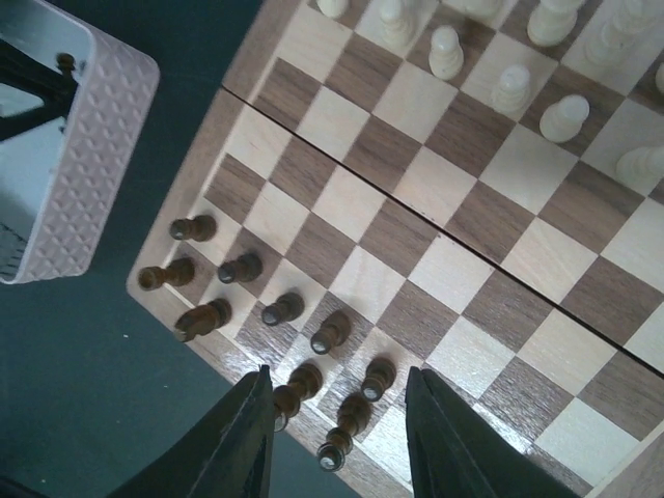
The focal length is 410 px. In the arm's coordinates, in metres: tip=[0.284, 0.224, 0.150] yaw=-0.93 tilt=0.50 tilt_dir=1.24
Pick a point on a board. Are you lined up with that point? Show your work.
Board: at (432, 300)
Where the gripper would land: (405, 306)
Offset right in the picture ~ 0.014 m
Offset up in the picture ~ 0.003 m
Picture right, in the arm's axes = (cos(yaw), sin(yaw)) = (cos(-0.93), sin(-0.93)) = (0.598, -0.802)
Picture up, in the arm's axes = (-sin(yaw), cos(yaw)) = (0.802, 0.598)
Move = offset right * picture right + offset up * picture up = 0.014 * (0.598, -0.802) + 0.003 * (0.802, 0.598) = (0.011, -0.009) m
New position = tip + move = (0.284, 0.224) + (0.011, -0.009) = (0.295, 0.215) m
Distance to move = sqrt(0.011**2 + (-0.009)**2) = 0.014 m
Lined up (within 0.02 m)? 0.014 < 0.02, so yes
